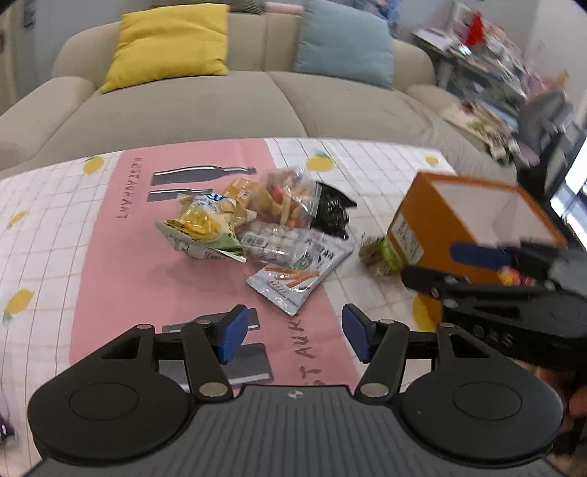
Is the surface at 345,354 more distant from the camera than 40 centimetres? (Y/N)

N

State how much farther from the camera the surface at 342,158 is than the surface at 125,366. [centimetres] Roughly is fine. Don't use digits.

Forty-six centimetres

Can you measure the surface at 125,366 to the surface at 270,116? [centimetres] Roughly is fine. Don't use digits.

Sixty-five centimetres

Between the surface at 270,116 and the surface at 473,140, what's closest to the camera?

The surface at 270,116

Measured from the camera, is the surface at 328,134 farther than the surface at 399,48? (Y/N)

N

How far apart are the surface at 328,134 and the surface at 473,140 in real space, point to point? [centimetres] Roughly is fine. Don't use digits.

Seventy-one centimetres

Tell me the distance between the surface at 399,48 and the surface at 342,158. [centimetres] Roughly is fine. Don't use digits.

One hundred eleven centimetres

